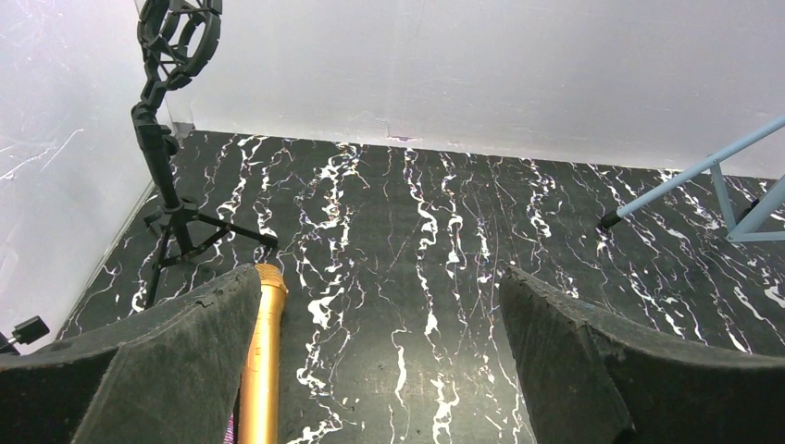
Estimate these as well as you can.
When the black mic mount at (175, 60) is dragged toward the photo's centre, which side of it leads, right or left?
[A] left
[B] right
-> B
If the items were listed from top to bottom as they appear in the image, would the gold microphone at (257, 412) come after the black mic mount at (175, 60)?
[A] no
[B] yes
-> B
